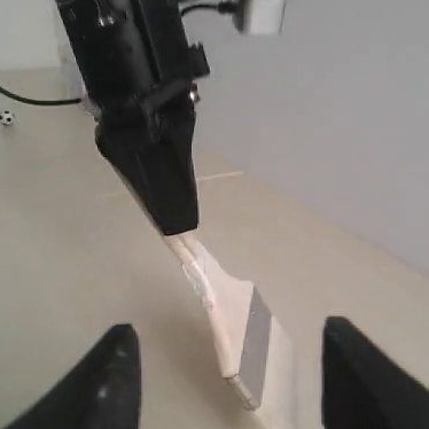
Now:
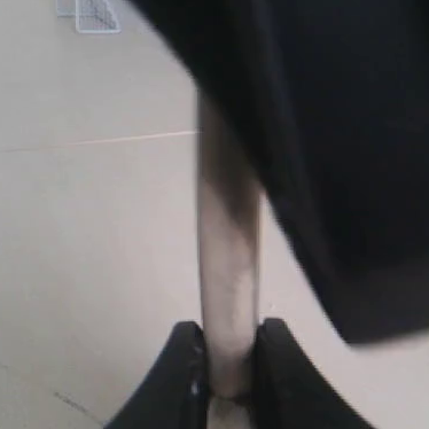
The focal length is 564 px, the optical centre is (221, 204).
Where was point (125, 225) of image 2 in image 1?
[129, 245]
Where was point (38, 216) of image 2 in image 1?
[71, 243]
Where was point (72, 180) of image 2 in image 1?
[91, 220]
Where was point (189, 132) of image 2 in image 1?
hidden
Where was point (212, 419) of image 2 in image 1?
moved
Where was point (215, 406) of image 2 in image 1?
moved
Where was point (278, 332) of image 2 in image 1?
on the gripper
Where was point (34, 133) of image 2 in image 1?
[61, 192]
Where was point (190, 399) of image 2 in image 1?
on the gripper
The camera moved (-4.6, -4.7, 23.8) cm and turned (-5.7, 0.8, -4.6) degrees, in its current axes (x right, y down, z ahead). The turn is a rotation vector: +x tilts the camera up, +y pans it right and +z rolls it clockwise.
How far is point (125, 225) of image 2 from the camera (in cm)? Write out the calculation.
Match in image 1: (129, 245)
Lens distortion: small
Without the rotation = (129, 245) rotated by (5.7, -0.8, 4.6) degrees = (120, 181)
Parallax in y = 181 - 225 = -44 px
Pixels from centre = 181 - 204 = -23 px
Depth = (focal length * move down - pixels from centre * move ahead) / parallax = (564 * (-4.7) - (-23) * 23.8) / (-44) = (-2650.8 - (-547.4)) / (-44) = -2103.4 / (-44) = 47.8 cm
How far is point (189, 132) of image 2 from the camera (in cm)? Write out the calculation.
Match in image 1: hidden, so can't triangulate
Estimated depth ~ 69.6 cm
